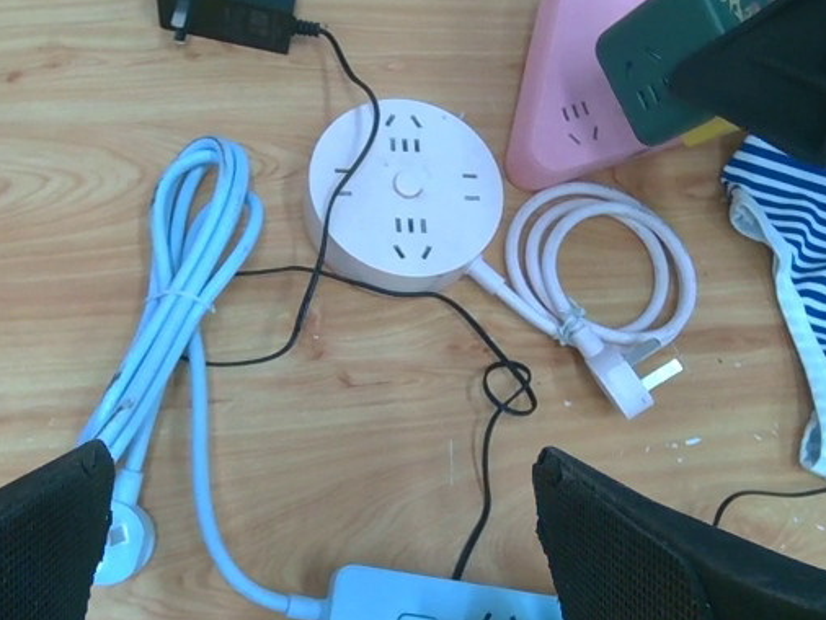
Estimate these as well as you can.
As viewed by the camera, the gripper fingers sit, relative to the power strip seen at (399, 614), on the left.
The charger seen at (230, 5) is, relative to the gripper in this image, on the left.
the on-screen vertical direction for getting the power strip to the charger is up
